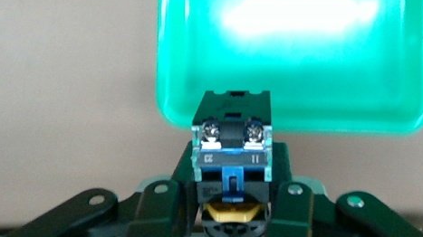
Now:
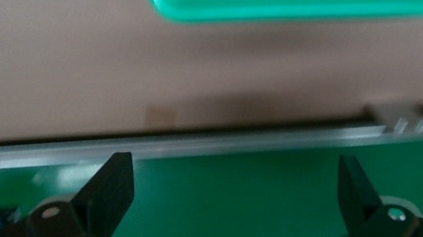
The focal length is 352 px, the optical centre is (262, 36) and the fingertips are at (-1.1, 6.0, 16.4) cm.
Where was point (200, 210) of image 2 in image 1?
out of view
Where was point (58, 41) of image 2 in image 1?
[71, 136]
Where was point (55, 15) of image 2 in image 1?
[72, 113]
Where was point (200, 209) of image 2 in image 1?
out of view
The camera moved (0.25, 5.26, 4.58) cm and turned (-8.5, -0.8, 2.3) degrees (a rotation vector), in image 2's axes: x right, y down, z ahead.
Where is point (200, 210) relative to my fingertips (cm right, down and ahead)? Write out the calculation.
Same point in image 1: out of view, so can't triangulate
Estimated depth ≈ 26.3 cm
Right of the camera = (x - centre x) × depth / focal length = (200 - 262) × 26.3 / 352 = -4.6 cm
Down from the camera = (y - centre y) × depth / focal length = (210 - 36) × 26.3 / 352 = 13.0 cm
Offset = (right, down, depth) - fingertips = (-4.6, 13.0, 26.3) - (-1.1, 6.0, 16.4) = (-3.5, 7.0, 9.9) cm
Between the fingers? no
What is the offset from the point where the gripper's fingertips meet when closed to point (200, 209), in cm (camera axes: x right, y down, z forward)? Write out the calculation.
Same point in image 1: out of view, so can't triangulate
Estimated depth ≈ 26.3 cm
Right of the camera = (x - centre x) × depth / focal length = (200 - 262) × 26.3 / 352 = -4.6 cm
Down from the camera = (y - centre y) × depth / focal length = (209 - 36) × 26.3 / 352 = 12.9 cm
Offset = (right, down, depth) - fingertips = (-4.6, 12.9, 26.3) - (-1.1, 6.0, 16.4) = (-3.5, 6.9, 9.9) cm
Between the fingers? no
